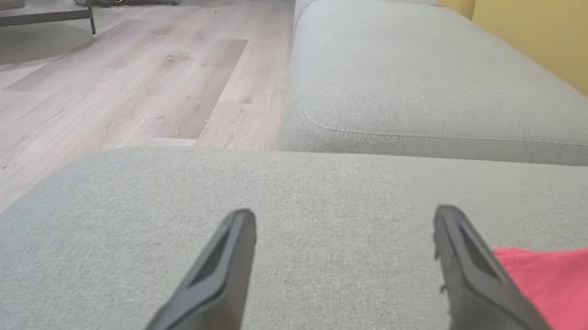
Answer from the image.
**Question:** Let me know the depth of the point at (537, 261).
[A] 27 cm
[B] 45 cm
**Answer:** A

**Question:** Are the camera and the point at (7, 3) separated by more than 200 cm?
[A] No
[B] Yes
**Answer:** B

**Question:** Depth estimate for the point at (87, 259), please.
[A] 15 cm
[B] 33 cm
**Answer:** B

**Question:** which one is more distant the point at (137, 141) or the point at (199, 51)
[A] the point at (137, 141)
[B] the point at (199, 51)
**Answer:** B

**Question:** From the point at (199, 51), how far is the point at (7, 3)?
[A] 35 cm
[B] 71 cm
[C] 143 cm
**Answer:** C

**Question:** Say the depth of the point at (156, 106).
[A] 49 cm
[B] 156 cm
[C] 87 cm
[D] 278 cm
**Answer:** B

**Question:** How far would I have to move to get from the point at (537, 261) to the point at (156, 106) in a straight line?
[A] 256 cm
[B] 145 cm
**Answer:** B

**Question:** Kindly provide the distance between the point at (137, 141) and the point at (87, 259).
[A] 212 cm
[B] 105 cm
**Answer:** B

